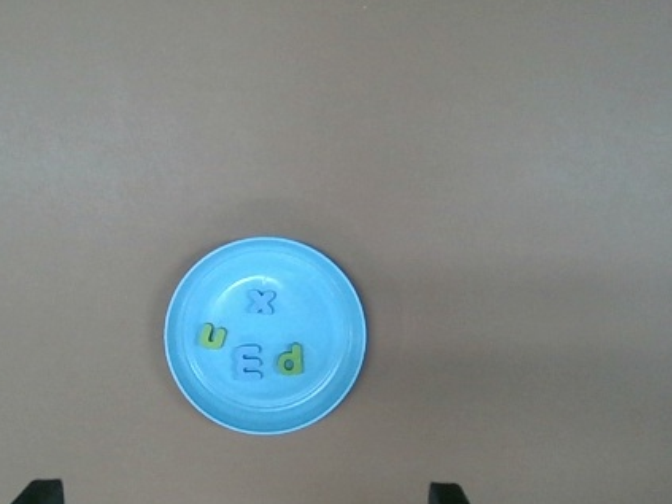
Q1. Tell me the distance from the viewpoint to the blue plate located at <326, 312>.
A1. ~62.8 centimeters

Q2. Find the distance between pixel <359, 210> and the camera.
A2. ~63.0 centimeters

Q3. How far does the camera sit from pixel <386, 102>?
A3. ~62.6 centimeters

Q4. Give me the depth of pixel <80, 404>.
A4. ~61.2 centimeters

